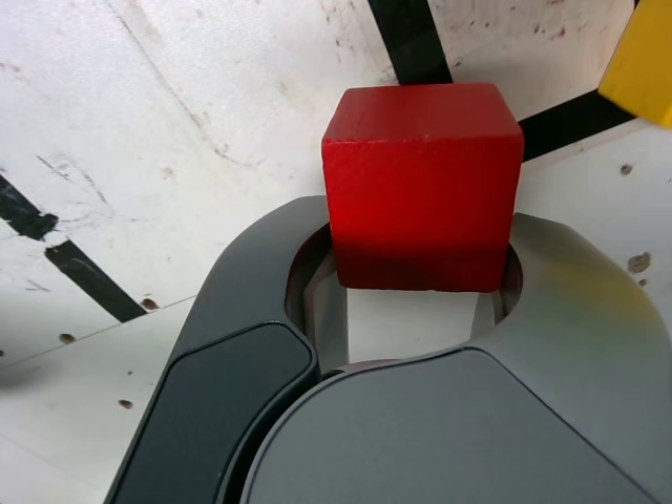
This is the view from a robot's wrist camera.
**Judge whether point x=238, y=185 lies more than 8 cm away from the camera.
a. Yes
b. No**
a.

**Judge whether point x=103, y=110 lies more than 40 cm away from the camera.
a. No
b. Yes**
a.

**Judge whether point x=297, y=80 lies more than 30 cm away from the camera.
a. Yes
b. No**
b.

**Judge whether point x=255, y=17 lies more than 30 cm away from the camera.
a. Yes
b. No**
b.

